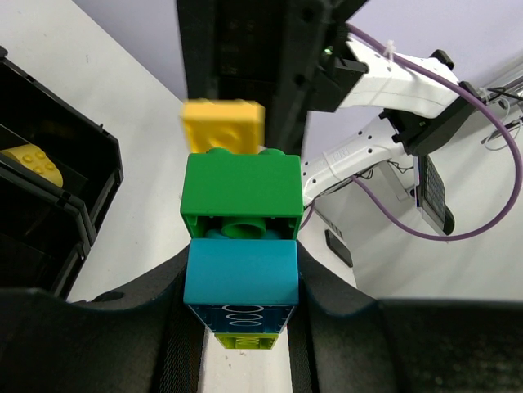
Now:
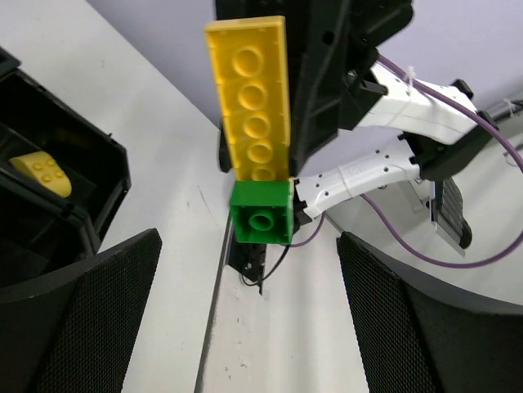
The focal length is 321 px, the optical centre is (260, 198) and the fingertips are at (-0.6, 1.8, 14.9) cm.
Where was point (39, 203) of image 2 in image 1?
[34, 191]
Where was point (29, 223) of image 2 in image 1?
[23, 216]
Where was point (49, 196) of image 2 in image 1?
[44, 184]
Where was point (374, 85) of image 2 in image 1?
[354, 63]
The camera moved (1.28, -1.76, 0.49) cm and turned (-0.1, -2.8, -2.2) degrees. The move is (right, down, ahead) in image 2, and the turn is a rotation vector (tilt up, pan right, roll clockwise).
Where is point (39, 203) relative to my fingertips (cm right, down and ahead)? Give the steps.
In image 1: (34, 191)
Lens distortion: small
Without the rotation = (34, 191) rotated by (0.1, 2.8, 2.2) degrees = (57, 183)
Parallax in y = 183 − 203 = -20 px
Pixels from centre = 183 − 198 = -15 px
Depth = (focal length × move down − pixels from centre × move ahead) ÷ parallax = (321 × (-1.76) − (-15) × 0.49) ÷ (-20) = (-564.96 − (-7.35)) ÷ (-20) = -557.61 ÷ (-20) = 27.9 cm
Right of the camera ≈ -19.5 cm
Down from the camera ≈ 0.4 cm
From the fingertips = (right, down, depth) − fingertips = (-19.5, 0.4, 27.9) − (-0.6, 1.8, 14.9) = (-18.9, -1.4, 13.0) cm
Between the fingers? no
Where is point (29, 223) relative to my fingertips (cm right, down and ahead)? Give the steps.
In image 1: (23, 216)
Lens distortion: small
Without the rotation = (23, 216) rotated by (0.1, 2.8, 2.2) degrees = (46, 206)
Parallax in x = 46 − 29 = 17 px
Pixels from centre = 46 − 260 = -214 px
Depth = (focal length × move right − pixels from centre × move ahead) ÷ parallax = (321 × 1.28 − (-214) × 0.49) ÷ 17 = (410.88 − (-104.86)) ÷ 17 = 515.74 ÷ 17 = 30.3 cm
Right of the camera ≈ -22.1 cm
Down from the camera ≈ 2.4 cm
From the fingertips = (right, down, depth) − fingertips = (-22.1, 2.4, 30.3) − (-0.6, 1.8, 14.9) = (-21.5, 0.6, 15.4) cm
Between the fingers? no
